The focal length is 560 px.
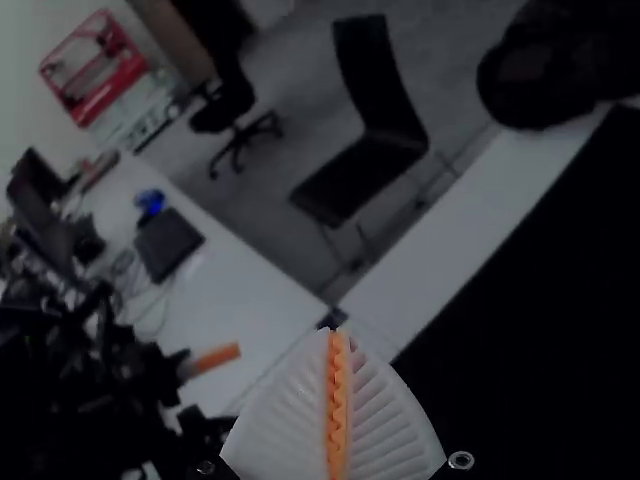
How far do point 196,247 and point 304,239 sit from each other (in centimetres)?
129.6

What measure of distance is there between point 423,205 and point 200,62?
2.848m

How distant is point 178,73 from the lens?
4353 millimetres

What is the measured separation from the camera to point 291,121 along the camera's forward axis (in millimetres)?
3674

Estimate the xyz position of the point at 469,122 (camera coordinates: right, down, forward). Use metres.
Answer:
(0.707, -0.636, 2.614)

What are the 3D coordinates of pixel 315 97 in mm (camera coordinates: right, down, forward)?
(-82, -1066, 3745)

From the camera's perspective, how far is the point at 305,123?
3529 millimetres

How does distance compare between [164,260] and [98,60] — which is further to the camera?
[98,60]

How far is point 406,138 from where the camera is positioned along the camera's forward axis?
1.767 metres

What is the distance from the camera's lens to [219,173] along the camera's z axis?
3741mm

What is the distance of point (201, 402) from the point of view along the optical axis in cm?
88.1

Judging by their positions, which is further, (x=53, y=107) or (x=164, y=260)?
(x=53, y=107)

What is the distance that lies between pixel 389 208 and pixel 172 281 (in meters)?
1.365

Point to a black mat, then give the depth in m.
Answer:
(540,301), 0.633 m

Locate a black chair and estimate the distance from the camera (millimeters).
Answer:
(355, 180), 1763 millimeters

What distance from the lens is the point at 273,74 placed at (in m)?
4.595

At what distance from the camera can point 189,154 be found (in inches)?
170.13

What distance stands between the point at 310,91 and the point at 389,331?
10.969 ft

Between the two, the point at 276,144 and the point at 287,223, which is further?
the point at 276,144
